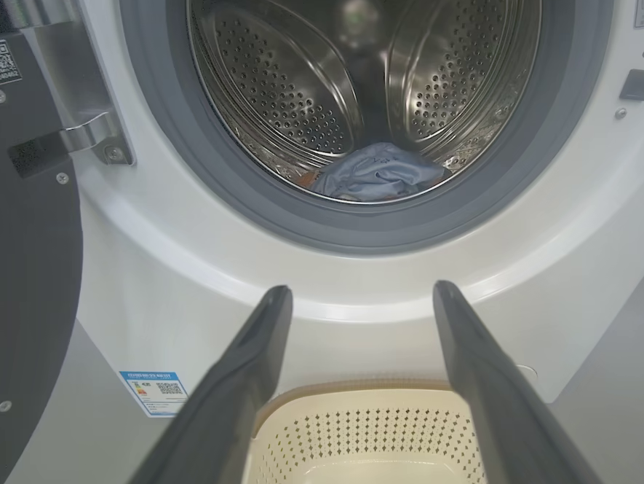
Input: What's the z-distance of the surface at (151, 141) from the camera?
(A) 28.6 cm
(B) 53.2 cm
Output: A
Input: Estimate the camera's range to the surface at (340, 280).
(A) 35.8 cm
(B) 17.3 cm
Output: A
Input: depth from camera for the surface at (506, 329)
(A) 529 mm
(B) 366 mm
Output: B
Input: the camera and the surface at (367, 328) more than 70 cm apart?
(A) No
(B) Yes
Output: A
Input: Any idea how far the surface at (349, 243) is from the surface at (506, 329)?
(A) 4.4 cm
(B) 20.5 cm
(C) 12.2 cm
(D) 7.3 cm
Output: B
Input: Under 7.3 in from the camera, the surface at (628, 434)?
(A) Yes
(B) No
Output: B
